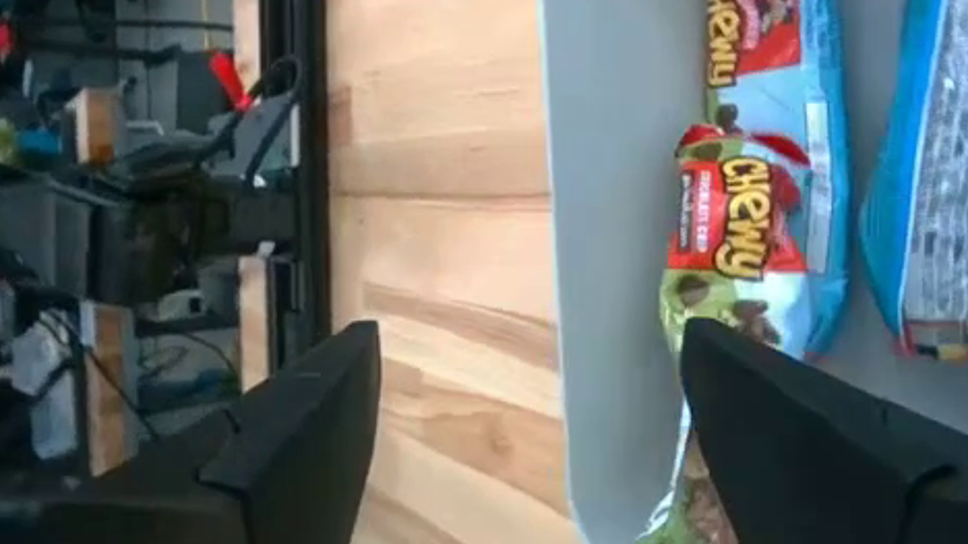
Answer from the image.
**Question:** What's the lateral misalignment of the grey bin seen at column 621, row 183 relative to the jaws?
**Answer:** 2.6 cm to the right.

**Question:** How far should the fingers shift up or down, in the wrist frame, to be in line with the grey bin seen at column 621, row 183?
**Answer:** 0.7 cm up.

**Question:** How far ahead, along the approach direction, is the grey bin seen at column 621, row 183 from the gripper fingers?
**Answer:** Approx. 7.7 cm.

